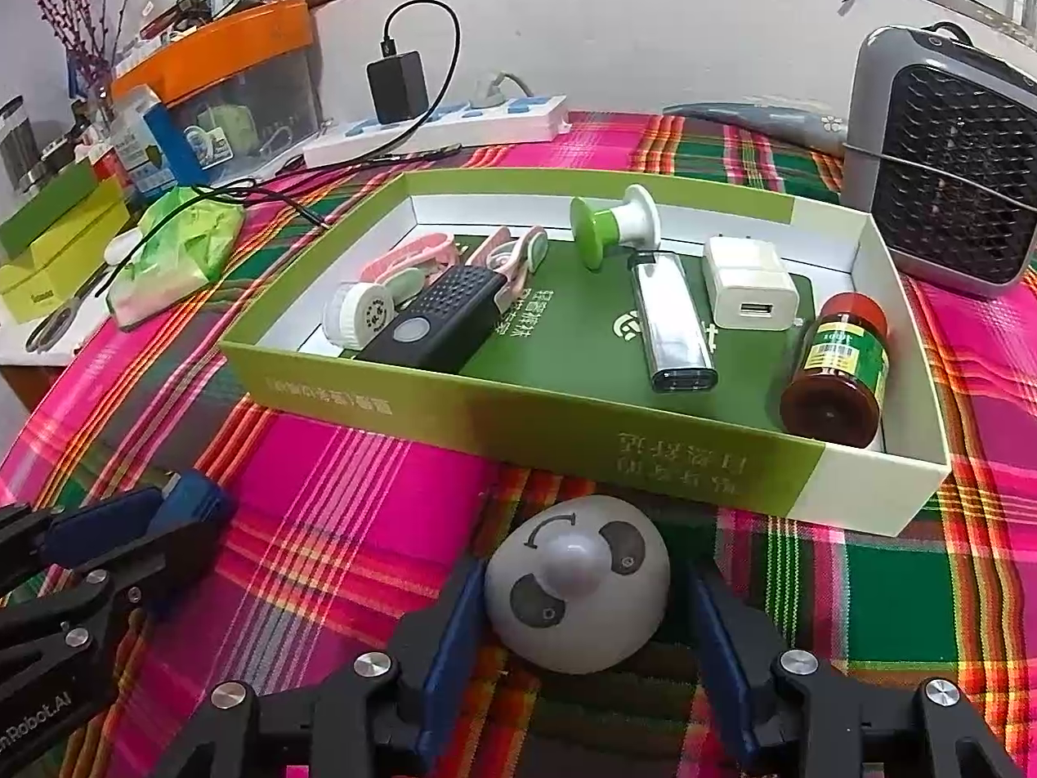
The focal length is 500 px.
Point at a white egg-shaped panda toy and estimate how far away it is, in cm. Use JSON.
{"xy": [575, 587], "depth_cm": 10.4}
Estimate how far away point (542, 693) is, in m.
0.109
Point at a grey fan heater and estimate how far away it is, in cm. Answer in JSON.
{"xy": [952, 140], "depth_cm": 14.9}
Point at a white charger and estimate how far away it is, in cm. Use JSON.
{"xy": [753, 292], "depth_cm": 17.1}
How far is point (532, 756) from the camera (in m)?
0.099
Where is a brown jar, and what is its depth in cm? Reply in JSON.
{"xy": [834, 395], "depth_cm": 12.7}
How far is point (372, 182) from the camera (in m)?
0.330
